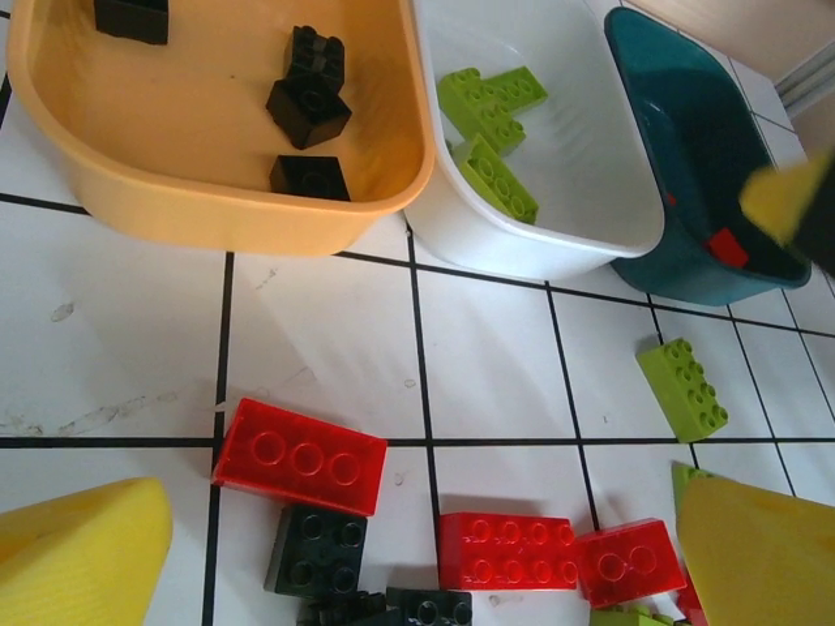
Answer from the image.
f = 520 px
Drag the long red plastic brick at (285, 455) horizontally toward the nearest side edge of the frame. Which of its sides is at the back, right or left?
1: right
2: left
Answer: 1
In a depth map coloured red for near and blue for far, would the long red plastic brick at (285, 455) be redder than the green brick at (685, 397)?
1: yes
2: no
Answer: 1
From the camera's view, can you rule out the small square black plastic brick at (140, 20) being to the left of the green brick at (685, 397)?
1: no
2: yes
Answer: 1
